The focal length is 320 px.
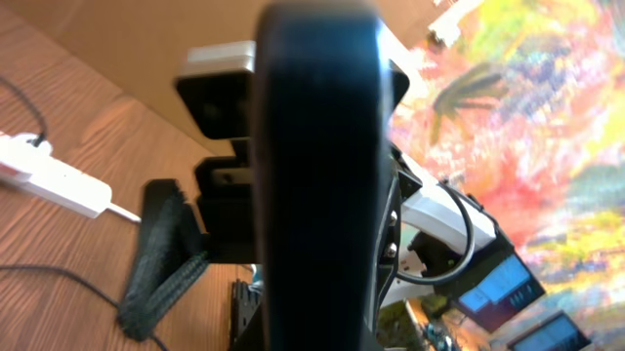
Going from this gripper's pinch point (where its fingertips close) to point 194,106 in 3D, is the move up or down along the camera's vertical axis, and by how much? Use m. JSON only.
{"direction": "up", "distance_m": 0.069}

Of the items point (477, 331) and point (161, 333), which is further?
point (477, 331)

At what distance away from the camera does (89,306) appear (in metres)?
0.423

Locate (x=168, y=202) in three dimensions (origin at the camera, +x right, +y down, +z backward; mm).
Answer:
(-79, 14, -172)

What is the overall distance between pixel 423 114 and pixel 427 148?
0.137 metres

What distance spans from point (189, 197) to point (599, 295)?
2.710 metres

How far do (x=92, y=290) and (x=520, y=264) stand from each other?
1599 mm

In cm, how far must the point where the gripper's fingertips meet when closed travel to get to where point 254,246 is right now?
11.3

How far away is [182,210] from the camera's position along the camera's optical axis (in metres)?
0.184

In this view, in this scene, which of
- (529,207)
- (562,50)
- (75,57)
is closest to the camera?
(75,57)

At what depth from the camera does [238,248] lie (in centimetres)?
20.4

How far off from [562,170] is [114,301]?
1541 mm

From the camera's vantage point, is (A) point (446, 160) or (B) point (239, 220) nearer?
(B) point (239, 220)

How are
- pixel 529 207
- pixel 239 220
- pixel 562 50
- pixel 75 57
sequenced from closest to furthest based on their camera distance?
1. pixel 239 220
2. pixel 75 57
3. pixel 562 50
4. pixel 529 207

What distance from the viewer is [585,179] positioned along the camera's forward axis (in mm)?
1331

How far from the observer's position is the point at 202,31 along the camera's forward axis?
2.426ft

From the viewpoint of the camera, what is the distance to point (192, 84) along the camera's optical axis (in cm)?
14.8

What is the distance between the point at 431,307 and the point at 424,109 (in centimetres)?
113.8

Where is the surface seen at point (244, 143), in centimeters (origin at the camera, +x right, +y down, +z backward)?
(-4.2, -2.0, -19.2)

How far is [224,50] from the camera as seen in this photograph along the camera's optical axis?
0.150 m

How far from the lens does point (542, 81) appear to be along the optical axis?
1001 mm

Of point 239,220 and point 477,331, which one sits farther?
point 477,331

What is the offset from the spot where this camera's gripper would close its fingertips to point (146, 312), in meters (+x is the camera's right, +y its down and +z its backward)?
(-0.076, 0.029, -0.049)

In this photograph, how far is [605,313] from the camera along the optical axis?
2321 mm

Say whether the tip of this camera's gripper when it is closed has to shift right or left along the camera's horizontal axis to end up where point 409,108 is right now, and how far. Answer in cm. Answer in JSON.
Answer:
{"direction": "right", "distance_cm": 29.7}

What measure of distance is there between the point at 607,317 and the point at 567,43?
8.209ft

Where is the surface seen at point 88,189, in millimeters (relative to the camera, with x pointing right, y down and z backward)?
(-359, 21, -502)
